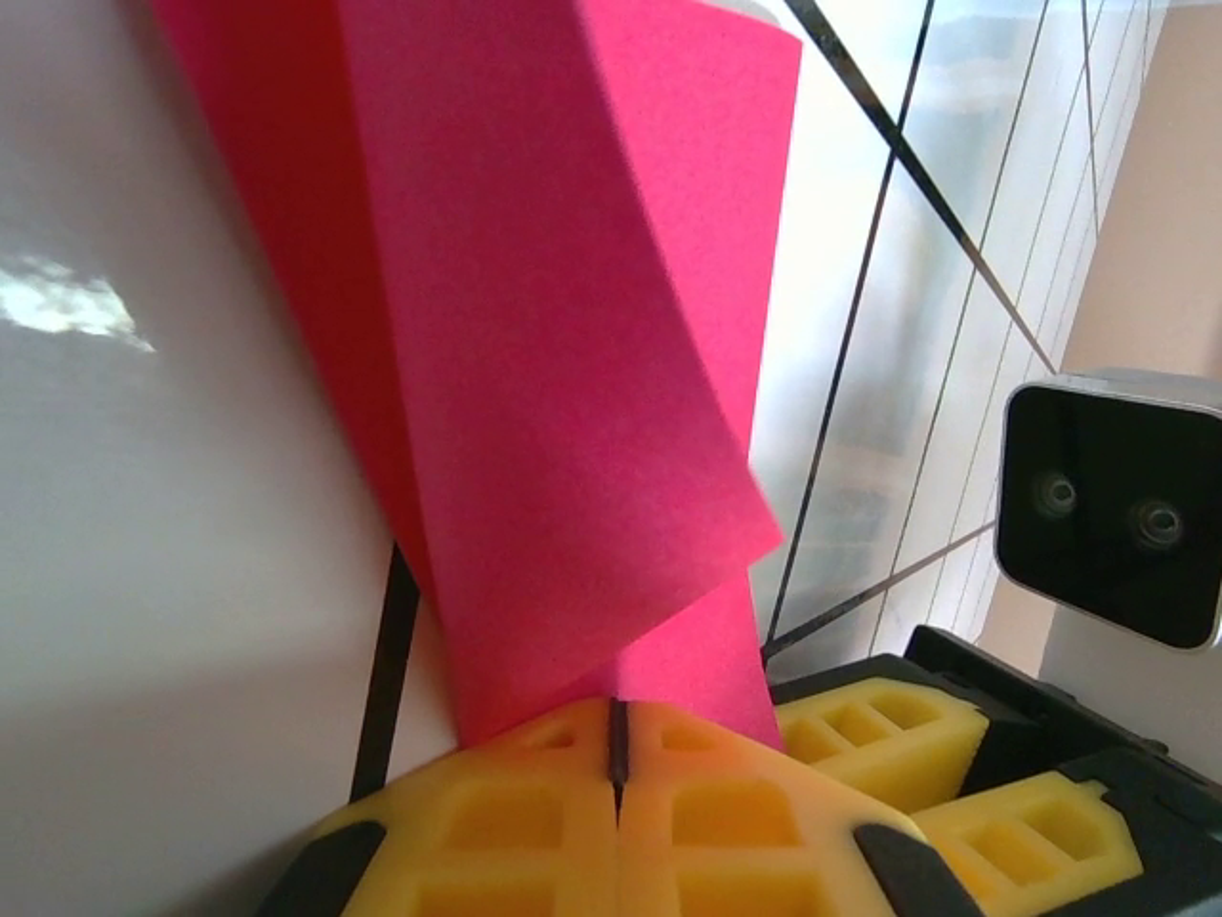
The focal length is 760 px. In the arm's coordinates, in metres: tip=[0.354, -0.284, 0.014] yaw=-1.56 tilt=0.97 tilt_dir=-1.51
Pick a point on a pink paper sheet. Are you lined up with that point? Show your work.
Pink paper sheet: pixel (573, 383)
Going straight down, the gripper lands at: (582, 719)
Error right in the image ≈ -0.008 m
Error up in the image ≈ 0.048 m
Image right, in the arm's axes = (cos(yaw), sin(yaw)) = (cos(-1.56), sin(-1.56)) = (0.011, -1.000)
Image up, in the arm's axes = (-sin(yaw), cos(yaw)) = (1.000, 0.011)
Move = error right × image right + error up × image up = -0.008 × (0.011, -1.000) + 0.048 × (1.000, 0.011) = (0.048, 0.009) m
New position = tip + move = (0.354, -0.284) + (0.048, 0.009) = (0.402, -0.275) m
Distance to move = √(0.048² + 0.009²) = 0.049 m
Lined up (within 0.02 m)? 0.049 ≥ 0.02, so no
